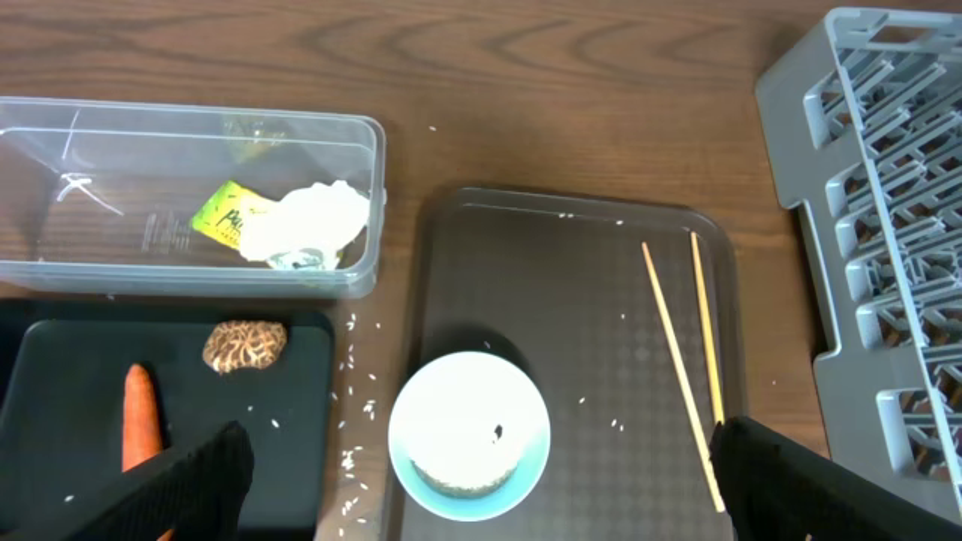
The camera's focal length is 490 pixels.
Q1. Please give the horizontal and the vertical move that line up the jaws with the light-blue cup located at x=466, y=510. Tell me briefly.
A1. You'd go 1.3 cm left and 24.4 cm down.

Q2. Please report the distance between the fingertips and the carrot located at x=142, y=420. Tell me briefly.
A2. The gap is 38.3 cm.

Q3. Relative to the gripper, how far over to the left or right is the black tray located at x=532, y=272? Tell me briefly.
A3. From here, 4.4 cm right.

